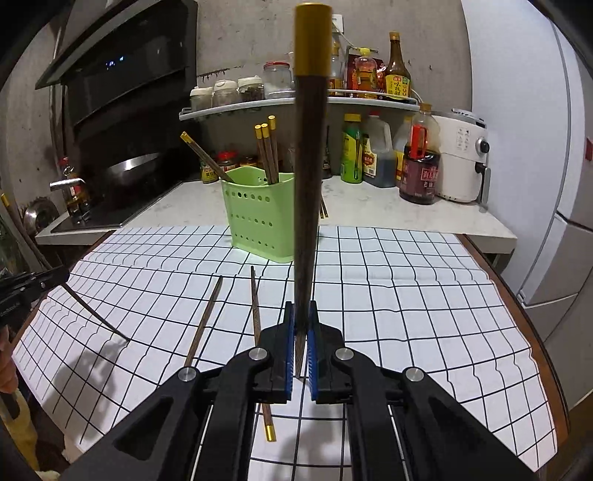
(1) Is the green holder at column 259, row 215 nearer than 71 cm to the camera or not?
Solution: Yes
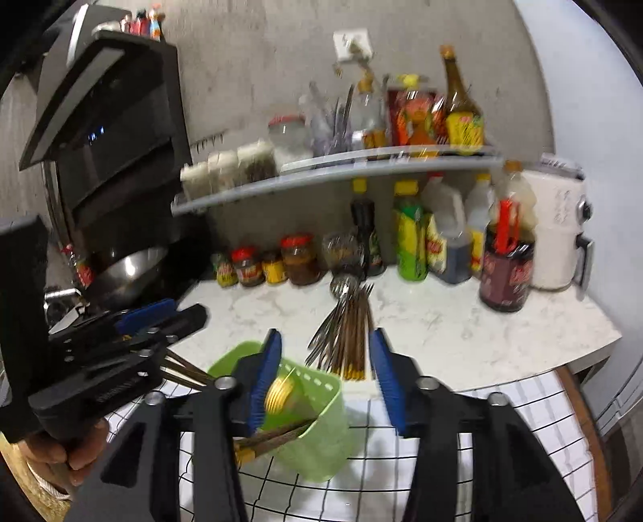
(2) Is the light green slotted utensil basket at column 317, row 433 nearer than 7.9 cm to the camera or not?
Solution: No
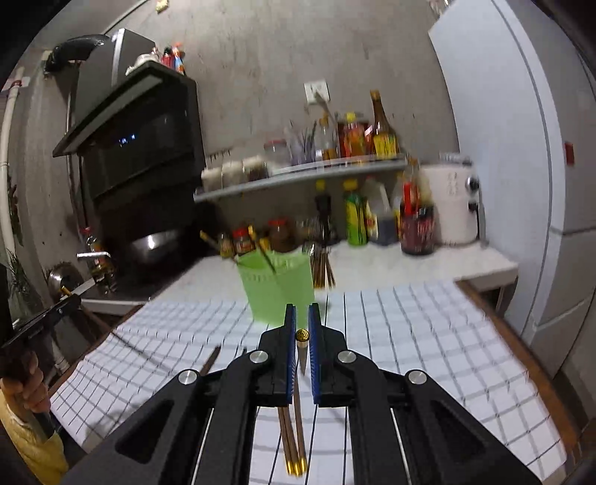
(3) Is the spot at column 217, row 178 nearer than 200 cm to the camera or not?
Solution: Yes
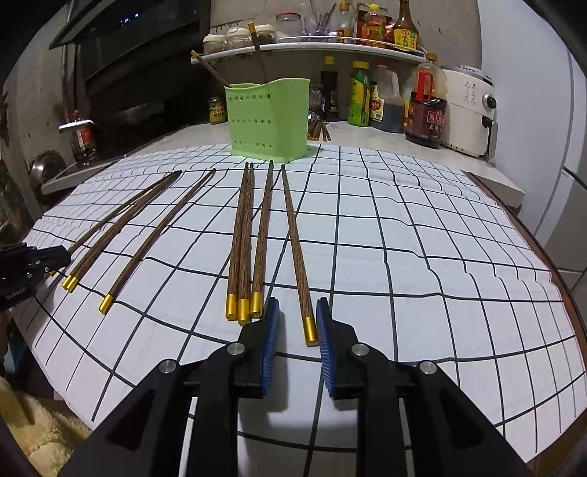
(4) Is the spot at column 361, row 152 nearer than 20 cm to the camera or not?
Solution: No
